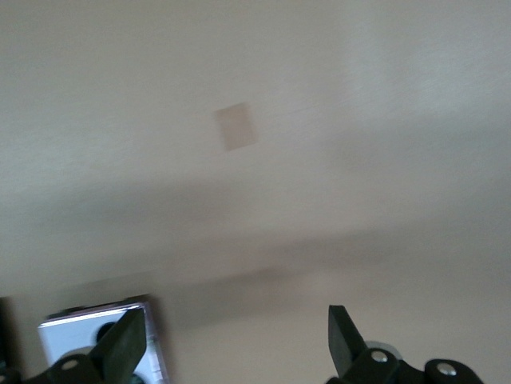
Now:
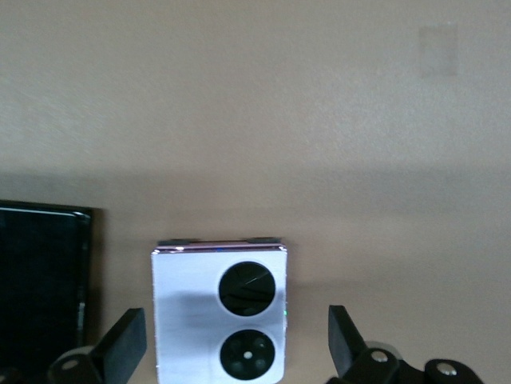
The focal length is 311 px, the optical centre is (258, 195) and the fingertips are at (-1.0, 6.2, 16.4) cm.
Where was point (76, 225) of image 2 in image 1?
out of view
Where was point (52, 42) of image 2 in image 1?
out of view
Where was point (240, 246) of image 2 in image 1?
[106, 310]
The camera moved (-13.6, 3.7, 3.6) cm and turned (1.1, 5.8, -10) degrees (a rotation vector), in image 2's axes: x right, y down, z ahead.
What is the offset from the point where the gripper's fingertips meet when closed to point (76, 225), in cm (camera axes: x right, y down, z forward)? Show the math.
In image 1: out of view, so can't triangulate
Estimated depth ≈ 16.3 cm
Right of the camera = (x - centre x) × depth / focal length = (76 - 258) × 16.3 / 311 = -9.5 cm
Down from the camera = (y - centre y) × depth / focal length = (225 - 195) × 16.3 / 311 = 1.6 cm
Offset = (right, down, depth) - fingertips = (-9.5, 1.6, 16.3) - (-1.0, 6.2, 16.4) = (-8.5, -4.6, -0.1) cm
Between the fingers? no
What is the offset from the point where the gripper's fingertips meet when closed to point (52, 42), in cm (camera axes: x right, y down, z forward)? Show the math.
In image 1: out of view, so can't triangulate
Estimated depth ≈ 15.9 cm
Right of the camera ≈ -10.7 cm
Down from the camera ≈ -7.9 cm
Offset = (right, down, depth) - fingertips = (-10.7, -7.9, 15.9) - (-1.0, 6.2, 16.4) = (-9.7, -14.1, -0.5) cm
Between the fingers? no
